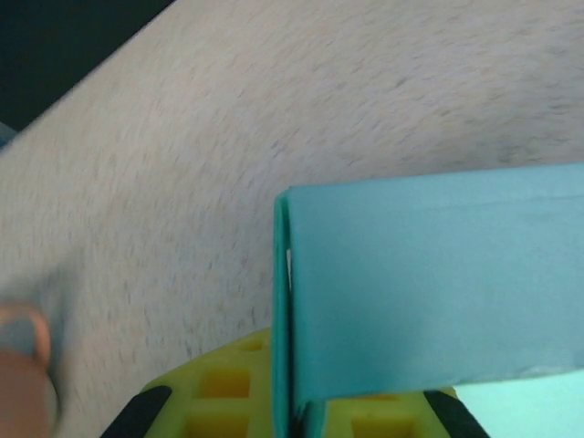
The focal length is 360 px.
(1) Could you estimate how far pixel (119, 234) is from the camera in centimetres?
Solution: Approximately 31.5 cm.
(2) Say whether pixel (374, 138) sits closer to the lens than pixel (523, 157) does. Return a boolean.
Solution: false
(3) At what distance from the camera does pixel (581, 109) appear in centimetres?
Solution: It's roughly 22.3 cm from the lens.
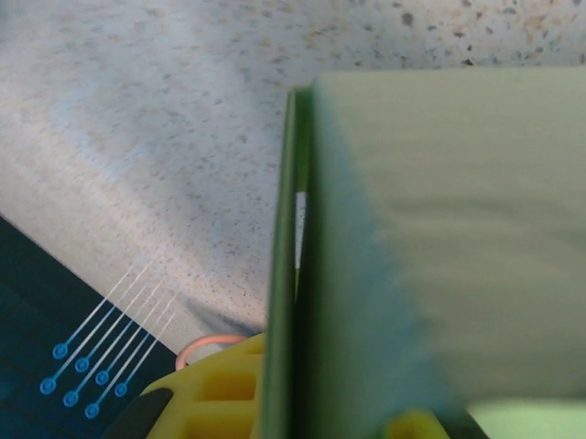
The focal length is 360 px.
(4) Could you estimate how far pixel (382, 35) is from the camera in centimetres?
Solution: Approximately 11.4 cm.
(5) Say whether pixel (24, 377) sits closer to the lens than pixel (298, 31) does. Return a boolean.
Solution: false
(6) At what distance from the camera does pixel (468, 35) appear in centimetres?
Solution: It's roughly 10.5 cm from the lens.
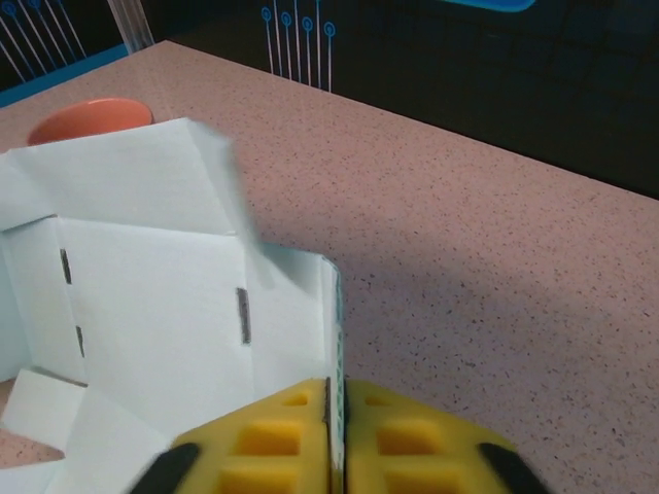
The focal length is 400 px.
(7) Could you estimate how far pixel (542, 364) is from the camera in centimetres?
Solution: Approximately 29.7 cm.
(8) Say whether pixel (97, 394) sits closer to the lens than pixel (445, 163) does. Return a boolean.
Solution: true
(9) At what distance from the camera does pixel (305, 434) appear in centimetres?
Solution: It's roughly 6.7 cm from the lens.
